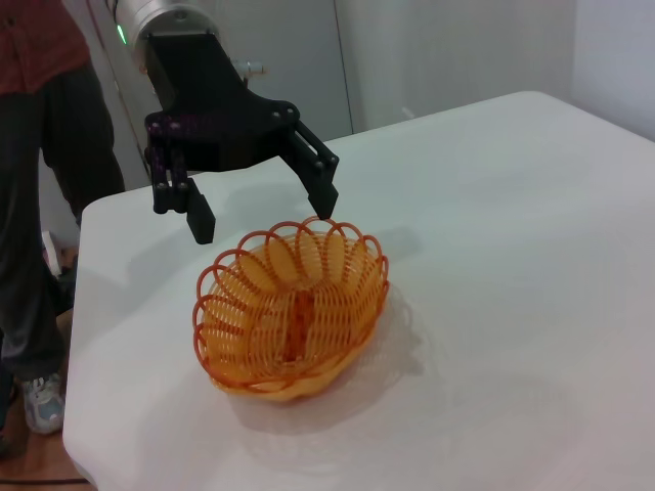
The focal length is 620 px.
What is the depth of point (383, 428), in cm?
39.4
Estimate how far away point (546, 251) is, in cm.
53.7
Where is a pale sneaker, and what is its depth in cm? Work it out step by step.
Pixel: (41, 404)
Edge pixels: (39, 377), (50, 433)
Apparent size = √((50 − 39)² + (433 − 377)²) = 57 px
Real size ≈ 13.8 cm
Depth = focal length × real size ÷ apparent size = 620 × 13.8 ÷ 57 = 150.1 cm
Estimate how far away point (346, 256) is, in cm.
46.4
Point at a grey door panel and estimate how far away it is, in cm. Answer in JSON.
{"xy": [292, 61], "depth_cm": 194.7}
